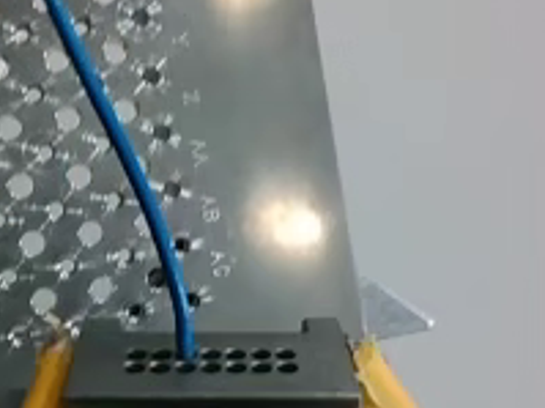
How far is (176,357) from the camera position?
0.124 metres

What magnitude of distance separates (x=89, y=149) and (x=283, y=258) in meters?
0.079

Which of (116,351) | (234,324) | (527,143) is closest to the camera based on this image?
(116,351)

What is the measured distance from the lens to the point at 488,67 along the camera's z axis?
340mm

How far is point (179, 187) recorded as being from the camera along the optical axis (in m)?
0.285

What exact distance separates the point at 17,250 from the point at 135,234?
0.131ft

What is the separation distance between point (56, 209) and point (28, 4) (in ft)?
0.223

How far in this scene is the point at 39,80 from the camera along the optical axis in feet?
0.891

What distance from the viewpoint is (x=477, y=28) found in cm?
33.8

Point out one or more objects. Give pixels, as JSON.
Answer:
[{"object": "blue cable", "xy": [119, 151]}]

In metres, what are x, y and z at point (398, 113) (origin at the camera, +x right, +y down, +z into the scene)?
(0.048, -0.035, 0.329)

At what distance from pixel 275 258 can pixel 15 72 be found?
0.110m

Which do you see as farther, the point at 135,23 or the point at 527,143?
the point at 527,143

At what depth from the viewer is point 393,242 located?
330mm

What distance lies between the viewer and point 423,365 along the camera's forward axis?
1.106ft

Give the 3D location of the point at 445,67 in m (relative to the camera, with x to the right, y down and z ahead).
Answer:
(0.067, -0.053, 0.334)

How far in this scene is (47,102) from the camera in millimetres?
272

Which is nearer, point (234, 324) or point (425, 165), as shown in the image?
point (234, 324)
